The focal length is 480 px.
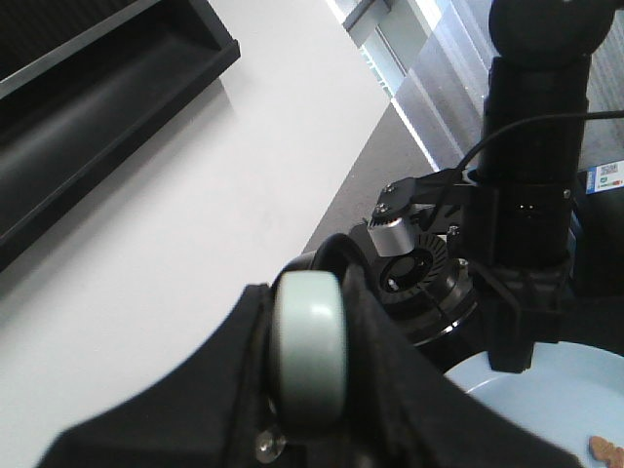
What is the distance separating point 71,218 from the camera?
547 millimetres

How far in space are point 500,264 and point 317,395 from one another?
230mm

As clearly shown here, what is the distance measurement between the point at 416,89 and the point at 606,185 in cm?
64.2

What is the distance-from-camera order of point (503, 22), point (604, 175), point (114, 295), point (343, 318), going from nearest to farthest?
point (343, 318), point (503, 22), point (604, 175), point (114, 295)

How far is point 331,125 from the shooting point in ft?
3.102

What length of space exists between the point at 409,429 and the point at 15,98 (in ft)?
1.861

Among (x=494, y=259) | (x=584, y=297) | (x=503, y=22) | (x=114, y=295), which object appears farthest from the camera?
(x=114, y=295)

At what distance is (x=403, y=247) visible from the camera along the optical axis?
287 mm

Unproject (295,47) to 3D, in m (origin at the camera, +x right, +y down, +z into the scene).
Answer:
(-0.032, -0.313, 0.908)

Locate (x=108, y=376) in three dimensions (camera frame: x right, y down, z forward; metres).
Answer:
(-0.230, 0.185, 0.543)

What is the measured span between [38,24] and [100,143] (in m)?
0.137

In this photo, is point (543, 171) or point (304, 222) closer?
point (543, 171)

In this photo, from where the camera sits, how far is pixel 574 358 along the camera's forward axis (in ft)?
1.043

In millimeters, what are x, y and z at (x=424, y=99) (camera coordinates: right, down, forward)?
(233, -235, 1000)

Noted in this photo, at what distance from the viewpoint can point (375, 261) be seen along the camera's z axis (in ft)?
1.935

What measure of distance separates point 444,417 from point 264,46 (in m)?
0.851

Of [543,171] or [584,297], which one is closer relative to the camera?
[543,171]

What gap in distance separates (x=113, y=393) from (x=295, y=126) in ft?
1.709

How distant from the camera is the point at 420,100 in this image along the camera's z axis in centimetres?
100.7

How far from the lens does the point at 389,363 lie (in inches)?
3.14

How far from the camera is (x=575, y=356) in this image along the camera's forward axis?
0.317 metres

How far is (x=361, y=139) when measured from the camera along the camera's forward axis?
3.313 feet

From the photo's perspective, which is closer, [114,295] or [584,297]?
[584,297]
